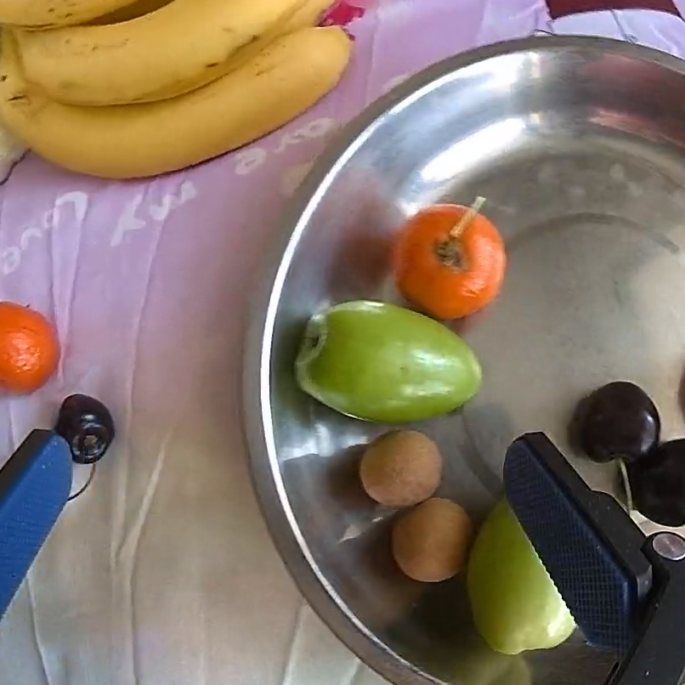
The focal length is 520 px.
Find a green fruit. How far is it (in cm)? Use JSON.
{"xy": [380, 362], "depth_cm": 14.1}
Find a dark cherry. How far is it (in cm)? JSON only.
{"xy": [615, 423], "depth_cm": 12.8}
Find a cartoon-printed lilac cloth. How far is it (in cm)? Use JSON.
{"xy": [157, 649], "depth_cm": 15.4}
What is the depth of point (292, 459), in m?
0.149
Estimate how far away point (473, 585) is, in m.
0.121
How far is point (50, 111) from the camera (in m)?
0.209
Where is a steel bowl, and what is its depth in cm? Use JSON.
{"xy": [663, 220], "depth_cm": 15.7}
